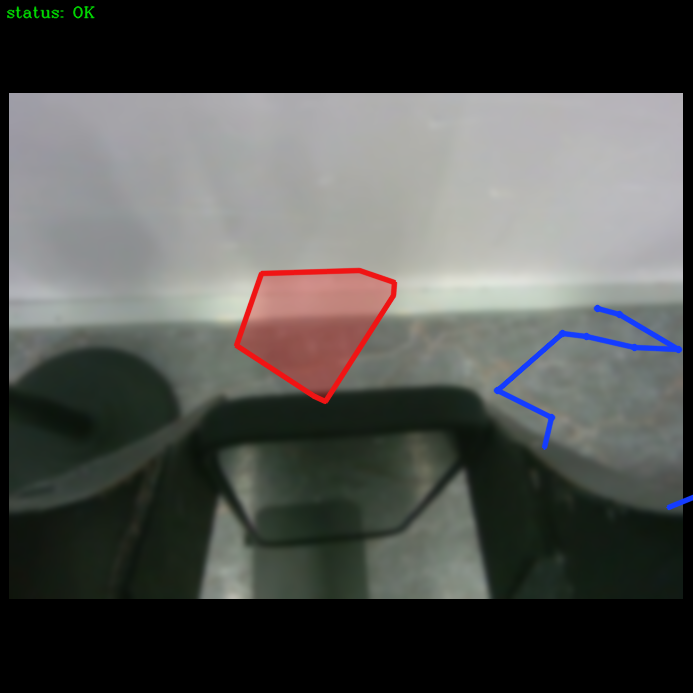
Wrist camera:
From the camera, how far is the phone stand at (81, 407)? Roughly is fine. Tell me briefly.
Approximately 11 inches.

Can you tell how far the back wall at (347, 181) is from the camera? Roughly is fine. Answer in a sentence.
The back wall at (347, 181) sits about 10 inches away.

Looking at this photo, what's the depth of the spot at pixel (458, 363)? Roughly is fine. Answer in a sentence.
The depth is 13 inches.

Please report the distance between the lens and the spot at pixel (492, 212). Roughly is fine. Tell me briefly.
11 inches or so.

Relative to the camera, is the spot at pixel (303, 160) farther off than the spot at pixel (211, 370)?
No

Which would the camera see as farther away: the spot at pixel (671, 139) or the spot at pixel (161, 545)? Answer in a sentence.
The spot at pixel (671, 139) is the farther one.

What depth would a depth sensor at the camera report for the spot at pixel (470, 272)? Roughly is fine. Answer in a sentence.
It's roughly 14 inches from the lens.

